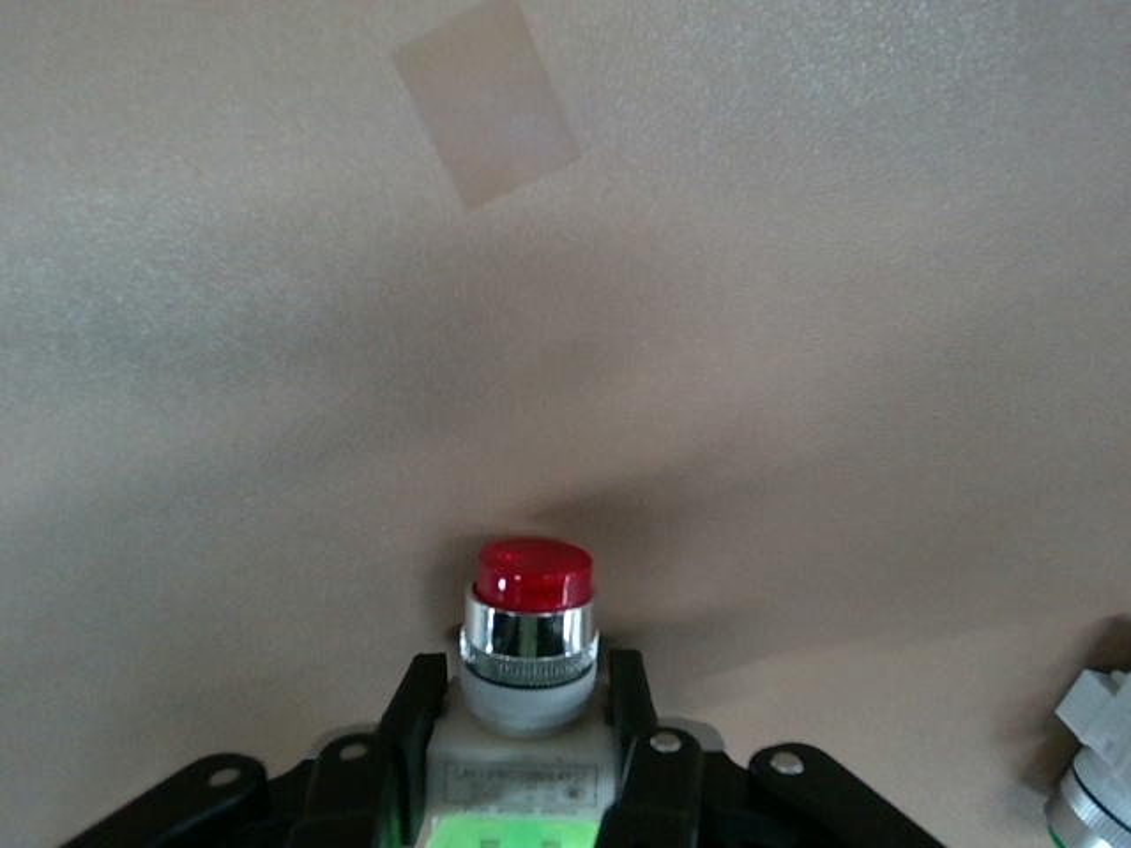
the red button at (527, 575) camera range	13 cm.
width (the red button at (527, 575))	2 cm.
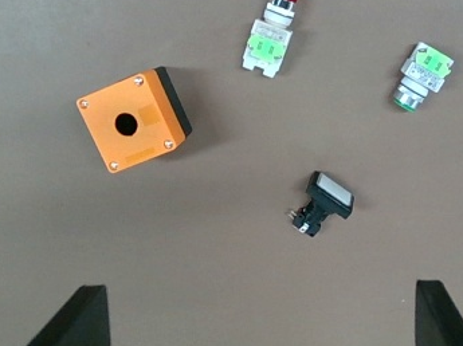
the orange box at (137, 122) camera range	49 cm.
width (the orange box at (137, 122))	9 cm.
